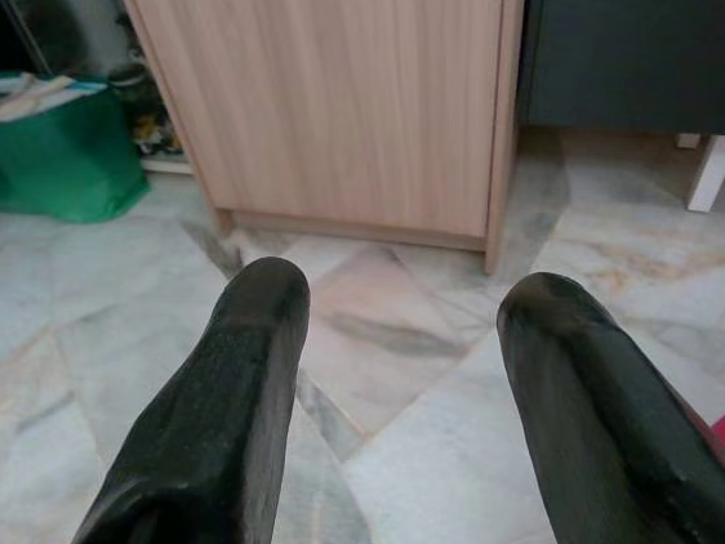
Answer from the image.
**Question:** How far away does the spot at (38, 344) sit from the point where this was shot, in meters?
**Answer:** 0.941

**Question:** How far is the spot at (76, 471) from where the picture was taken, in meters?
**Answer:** 0.758

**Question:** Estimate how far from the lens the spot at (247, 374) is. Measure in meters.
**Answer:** 0.065

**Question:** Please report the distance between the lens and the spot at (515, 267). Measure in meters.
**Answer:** 0.949

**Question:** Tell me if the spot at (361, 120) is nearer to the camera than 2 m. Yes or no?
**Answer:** Yes.

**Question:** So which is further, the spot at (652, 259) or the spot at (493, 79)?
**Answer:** spot at (652, 259)

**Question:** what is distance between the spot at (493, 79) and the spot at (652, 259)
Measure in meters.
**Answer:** 0.480

